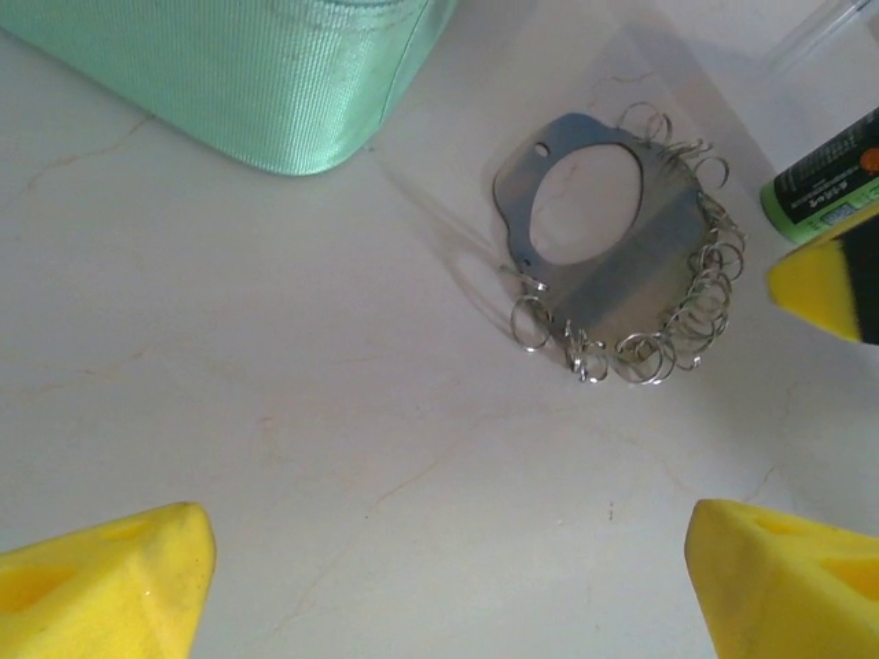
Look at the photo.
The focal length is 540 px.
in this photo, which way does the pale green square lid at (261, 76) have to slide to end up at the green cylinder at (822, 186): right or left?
right
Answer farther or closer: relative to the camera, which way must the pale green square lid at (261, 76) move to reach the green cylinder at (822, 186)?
farther
